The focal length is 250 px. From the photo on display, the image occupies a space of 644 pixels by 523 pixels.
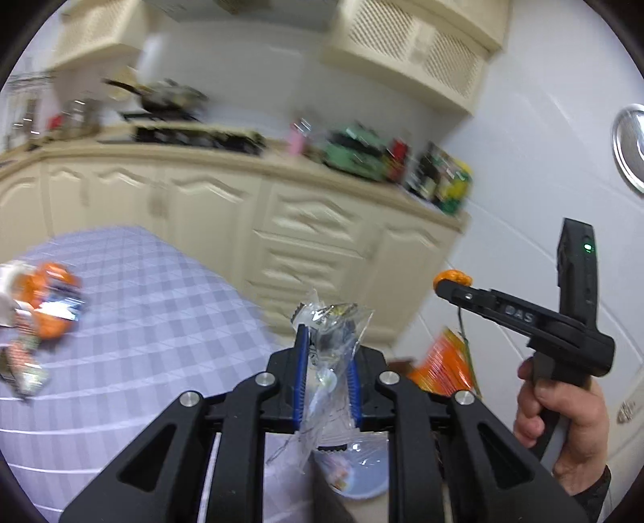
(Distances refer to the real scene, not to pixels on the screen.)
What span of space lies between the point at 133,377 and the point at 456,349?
0.98 meters

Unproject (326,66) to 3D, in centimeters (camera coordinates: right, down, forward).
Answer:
(1.5, -108.0, 99.2)

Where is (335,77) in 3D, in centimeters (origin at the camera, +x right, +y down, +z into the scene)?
(6.5, -102.8, 103.0)

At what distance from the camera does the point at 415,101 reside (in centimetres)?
112.4

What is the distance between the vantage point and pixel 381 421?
6.2 centimetres

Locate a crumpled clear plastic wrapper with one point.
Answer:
[330,362]

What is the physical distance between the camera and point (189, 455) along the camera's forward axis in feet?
0.14

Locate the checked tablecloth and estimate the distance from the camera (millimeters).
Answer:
(153, 306), 244 millimeters

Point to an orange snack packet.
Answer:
(52, 298)

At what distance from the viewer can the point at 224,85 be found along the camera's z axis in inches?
38.62

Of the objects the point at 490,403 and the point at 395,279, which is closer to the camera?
the point at 490,403

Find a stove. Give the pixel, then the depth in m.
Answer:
(197,137), 0.841 m

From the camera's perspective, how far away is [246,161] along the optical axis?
2.409ft

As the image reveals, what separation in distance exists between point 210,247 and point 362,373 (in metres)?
0.93

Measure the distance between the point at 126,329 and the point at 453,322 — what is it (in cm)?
106.7

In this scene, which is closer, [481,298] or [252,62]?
[481,298]

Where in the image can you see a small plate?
(358, 471)

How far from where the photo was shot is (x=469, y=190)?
92.3 centimetres

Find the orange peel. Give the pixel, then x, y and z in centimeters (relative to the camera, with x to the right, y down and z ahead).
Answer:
(451, 278), at (11.7, 0.8, 20.7)

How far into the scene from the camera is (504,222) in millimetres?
731

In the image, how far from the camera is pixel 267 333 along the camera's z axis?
0.27m

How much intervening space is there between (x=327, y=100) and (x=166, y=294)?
1273mm

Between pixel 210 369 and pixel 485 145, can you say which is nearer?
pixel 210 369
